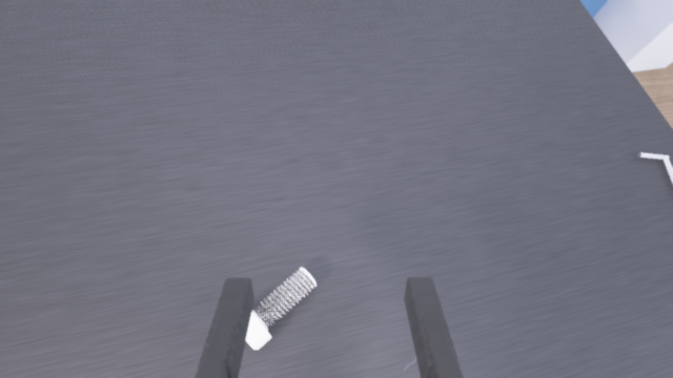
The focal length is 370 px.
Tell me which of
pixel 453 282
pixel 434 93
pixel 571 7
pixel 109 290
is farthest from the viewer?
pixel 571 7

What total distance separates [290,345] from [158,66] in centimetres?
24.3

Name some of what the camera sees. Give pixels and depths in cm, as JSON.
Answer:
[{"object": "bolt", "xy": [278, 306], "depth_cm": 22.0}, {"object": "hex key", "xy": [665, 161], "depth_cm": 32.3}]

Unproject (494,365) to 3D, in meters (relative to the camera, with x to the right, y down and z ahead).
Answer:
(0.100, 0.112, 0.238)

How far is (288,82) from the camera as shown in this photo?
1.038 ft

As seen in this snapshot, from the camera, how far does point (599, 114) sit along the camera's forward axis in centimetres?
34.1

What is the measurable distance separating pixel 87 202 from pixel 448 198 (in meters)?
0.256

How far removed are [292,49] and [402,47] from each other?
0.334ft

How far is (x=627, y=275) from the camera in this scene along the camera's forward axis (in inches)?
10.83

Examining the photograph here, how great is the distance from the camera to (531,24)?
1.261ft

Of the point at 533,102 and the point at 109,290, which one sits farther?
the point at 533,102

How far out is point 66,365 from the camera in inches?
8.33

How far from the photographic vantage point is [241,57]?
322 millimetres

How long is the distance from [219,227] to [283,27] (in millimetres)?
197

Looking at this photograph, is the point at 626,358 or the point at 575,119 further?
the point at 575,119

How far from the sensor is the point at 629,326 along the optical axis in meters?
0.259

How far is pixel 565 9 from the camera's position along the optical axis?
0.401m

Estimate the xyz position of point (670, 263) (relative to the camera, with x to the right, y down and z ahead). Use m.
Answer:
(0.253, 0.056, 0.284)
